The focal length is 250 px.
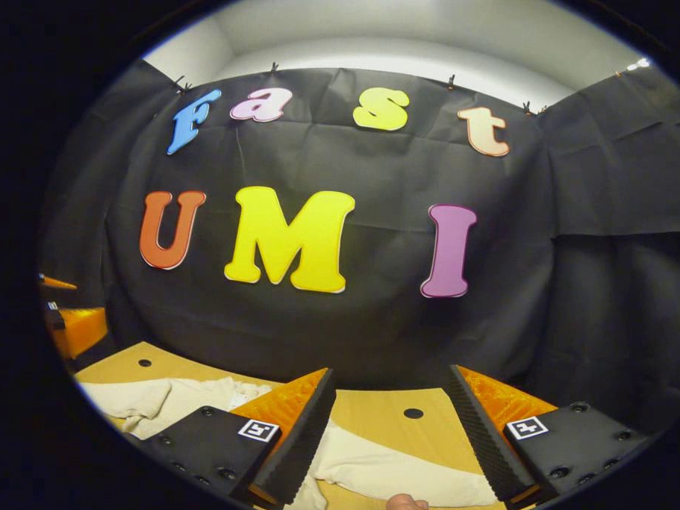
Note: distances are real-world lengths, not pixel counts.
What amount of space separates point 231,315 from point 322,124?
77.5cm

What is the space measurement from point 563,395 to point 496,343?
335mm

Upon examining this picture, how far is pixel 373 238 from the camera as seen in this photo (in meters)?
0.673

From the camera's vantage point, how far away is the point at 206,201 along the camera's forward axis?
676mm

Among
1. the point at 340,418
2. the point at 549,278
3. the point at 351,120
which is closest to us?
the point at 340,418

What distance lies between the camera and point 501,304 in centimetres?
63.7

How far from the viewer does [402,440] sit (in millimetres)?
376

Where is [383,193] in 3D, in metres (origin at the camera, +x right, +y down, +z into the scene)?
(0.125, -0.211, 0.692)

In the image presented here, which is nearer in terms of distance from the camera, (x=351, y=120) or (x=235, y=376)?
(x=235, y=376)

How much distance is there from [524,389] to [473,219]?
0.723m

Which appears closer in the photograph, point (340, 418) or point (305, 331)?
point (340, 418)

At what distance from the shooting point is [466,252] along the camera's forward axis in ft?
2.146

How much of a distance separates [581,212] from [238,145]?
1.195 m

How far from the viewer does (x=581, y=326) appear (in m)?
0.390

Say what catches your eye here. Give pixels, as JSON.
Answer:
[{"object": "sleeve", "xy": [398, 473]}]

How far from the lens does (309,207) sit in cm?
68.9

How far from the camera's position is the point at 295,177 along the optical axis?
0.704 meters

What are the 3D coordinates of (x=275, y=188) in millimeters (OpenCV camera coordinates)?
(-207, -228, 693)
